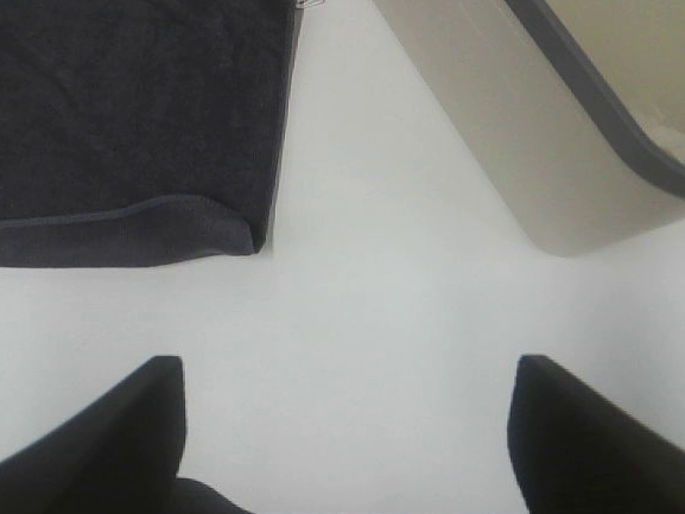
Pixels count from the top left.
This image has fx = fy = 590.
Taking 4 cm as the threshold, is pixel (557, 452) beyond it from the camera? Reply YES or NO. YES
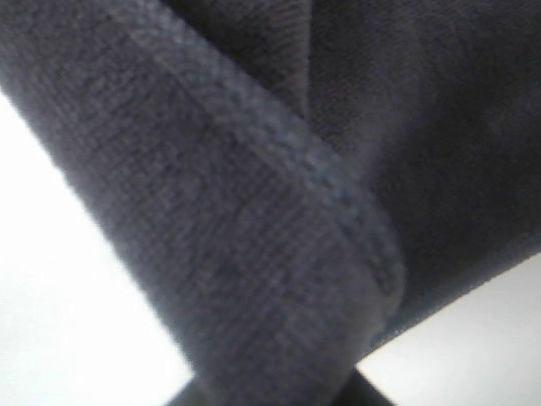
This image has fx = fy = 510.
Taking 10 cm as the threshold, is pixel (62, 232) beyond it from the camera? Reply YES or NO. YES
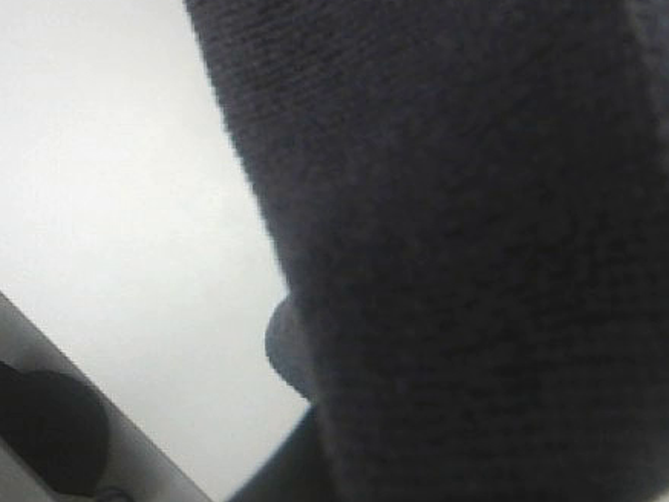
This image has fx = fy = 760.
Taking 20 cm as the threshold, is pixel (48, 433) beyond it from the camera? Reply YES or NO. YES
